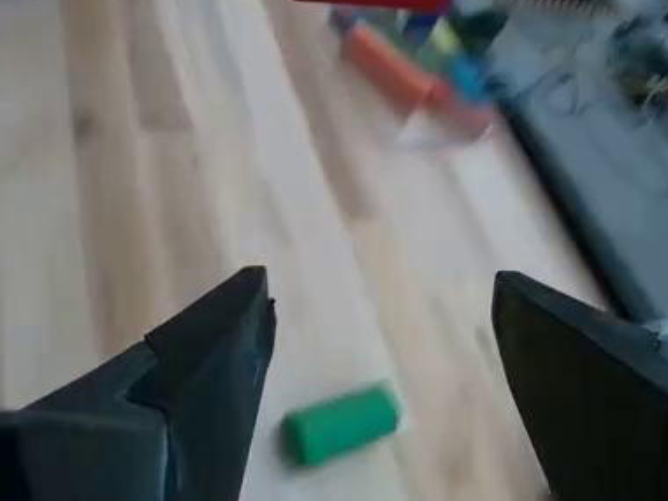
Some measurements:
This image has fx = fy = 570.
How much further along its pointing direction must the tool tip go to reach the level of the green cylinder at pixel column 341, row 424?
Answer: About 0.146 m along the axis.
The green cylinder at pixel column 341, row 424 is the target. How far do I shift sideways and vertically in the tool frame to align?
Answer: Move 0.008 m to the left and 0.165 m down.
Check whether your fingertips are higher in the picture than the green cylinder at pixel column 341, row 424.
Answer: Yes.
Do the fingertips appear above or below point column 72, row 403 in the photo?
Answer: In the photo, the fingertips are above point column 72, row 403.
